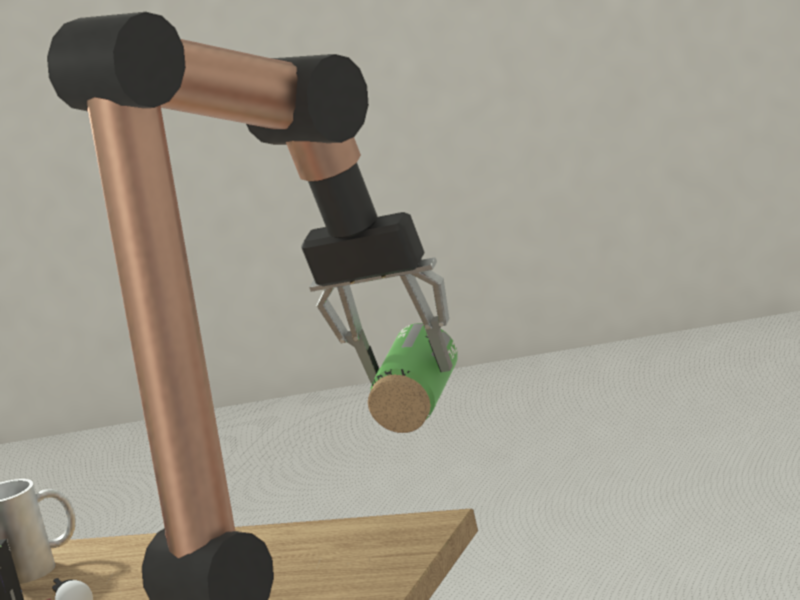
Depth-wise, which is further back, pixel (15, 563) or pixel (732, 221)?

pixel (732, 221)

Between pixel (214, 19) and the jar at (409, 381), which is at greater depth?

pixel (214, 19)

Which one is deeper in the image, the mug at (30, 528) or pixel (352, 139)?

mug at (30, 528)

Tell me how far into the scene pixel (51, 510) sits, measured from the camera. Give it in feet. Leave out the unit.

18.5

